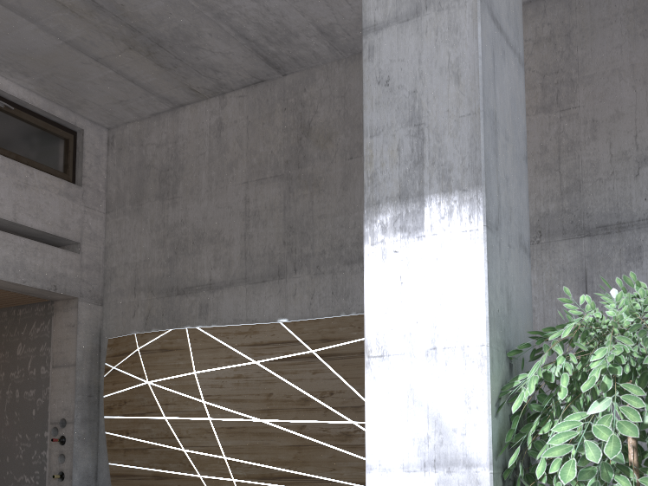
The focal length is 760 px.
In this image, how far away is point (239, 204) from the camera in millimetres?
7230

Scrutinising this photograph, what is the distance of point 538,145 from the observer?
19.3 feet

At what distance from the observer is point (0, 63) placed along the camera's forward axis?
709 centimetres

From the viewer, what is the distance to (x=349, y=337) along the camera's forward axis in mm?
6268

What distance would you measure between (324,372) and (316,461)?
750mm

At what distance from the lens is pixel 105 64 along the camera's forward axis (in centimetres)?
711

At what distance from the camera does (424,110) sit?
2489 mm

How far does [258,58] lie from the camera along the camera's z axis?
276 inches

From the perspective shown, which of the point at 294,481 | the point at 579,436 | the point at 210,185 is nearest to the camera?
the point at 579,436

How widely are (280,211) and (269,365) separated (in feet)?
4.59

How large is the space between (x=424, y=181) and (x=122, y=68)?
537cm

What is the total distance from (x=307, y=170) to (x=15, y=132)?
2830 mm

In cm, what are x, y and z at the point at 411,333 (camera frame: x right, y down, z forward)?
(27, 27, 232)

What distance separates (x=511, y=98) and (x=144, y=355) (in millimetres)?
5093

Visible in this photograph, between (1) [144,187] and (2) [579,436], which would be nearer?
(2) [579,436]

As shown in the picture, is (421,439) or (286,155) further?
(286,155)

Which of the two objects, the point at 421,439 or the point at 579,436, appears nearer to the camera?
the point at 579,436

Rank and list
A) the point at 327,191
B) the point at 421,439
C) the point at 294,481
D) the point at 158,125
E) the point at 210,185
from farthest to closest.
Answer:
1. the point at 158,125
2. the point at 210,185
3. the point at 327,191
4. the point at 294,481
5. the point at 421,439

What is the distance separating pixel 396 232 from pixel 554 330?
57 cm

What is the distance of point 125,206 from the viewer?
7.99 m

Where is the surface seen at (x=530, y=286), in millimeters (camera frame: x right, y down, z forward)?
(720, 151, 2660)

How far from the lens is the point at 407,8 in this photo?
2.61 metres

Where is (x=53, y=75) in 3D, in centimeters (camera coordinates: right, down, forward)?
(-246, -149, 730)
